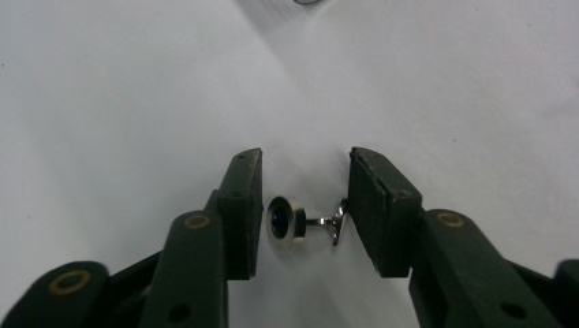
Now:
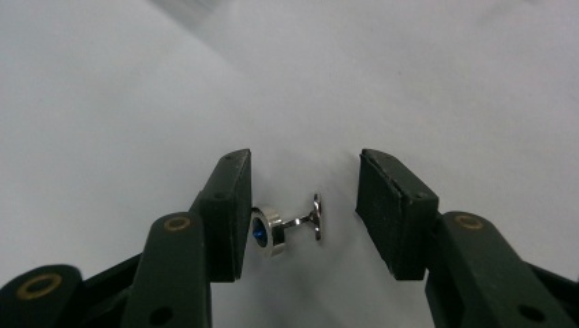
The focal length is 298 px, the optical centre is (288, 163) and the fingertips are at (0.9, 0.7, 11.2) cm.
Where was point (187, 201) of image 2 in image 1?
[197, 202]
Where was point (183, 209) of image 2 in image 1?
[197, 208]
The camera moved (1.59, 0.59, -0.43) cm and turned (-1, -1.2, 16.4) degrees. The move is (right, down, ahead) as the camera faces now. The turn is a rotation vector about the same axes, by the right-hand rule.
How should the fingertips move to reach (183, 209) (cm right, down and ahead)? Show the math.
Match in image 1: (197, 208)
Lens distortion: small
With the camera's turn undone = (197, 208) rotated by (1, 1.2, -16.4) degrees = (219, 225)
Parallax in x = 219 − 183 = 36 px
Pixels from centre = 219 − 288 = -69 px
Depth = (focal length × move right − pixels from centre × move ahead) ÷ parallax = (298 × 1.59 − (-69) × (-0.43)) ÷ 36 = (473.82 − 29.67) ÷ 36 = 444.15 ÷ 36 = 12.3 cm
Right of the camera = (x − centre x) × depth ÷ focal length = (183 − 288) × 12.3 ÷ 298 = -4.3 cm
Down from the camera = (y − centre y) × depth ÷ focal length = (209 − 163) × 12.3 ÷ 298 = 1.9 cm
Offset = (right, down, depth) − fingertips = (-4.3, 1.9, 12.3) − (0.9, 0.7, 11.2) = (-5.2, 1.2, 1.1) cm
Between the fingers? no
